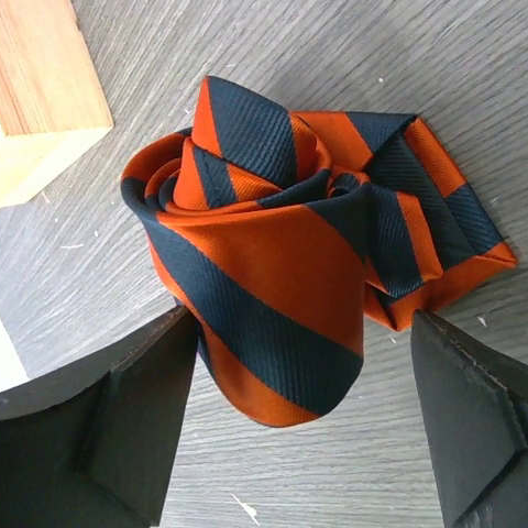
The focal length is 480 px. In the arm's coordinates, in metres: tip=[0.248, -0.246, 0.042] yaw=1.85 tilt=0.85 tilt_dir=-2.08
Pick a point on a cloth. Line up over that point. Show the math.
Cloth: pixel (310, 211)
Spot straight below the gripper: (301, 323)
Gap right in the picture: about 0.021 m
Gap up in the picture: about 0.042 m
Picture right, in the arm's axes = (cos(yaw), sin(yaw)) = (cos(1.85), sin(1.85)) = (-0.276, 0.961)
Picture up, in the arm's axes = (-sin(yaw), cos(yaw)) = (-0.961, -0.276)
Move = gap right * picture right + gap up * picture up = 0.021 * (-0.276, 0.961) + 0.042 * (-0.961, -0.276) = (-0.046, 0.009) m
Goal = tip + move = (0.248, -0.246) + (-0.046, 0.009) = (0.202, -0.237) m
Length of the move = sqrt((-0.046)^2 + 0.009^2) = 0.047 m
Lined up before the move (within 0.02 m)? 0.047 >= 0.02, so no
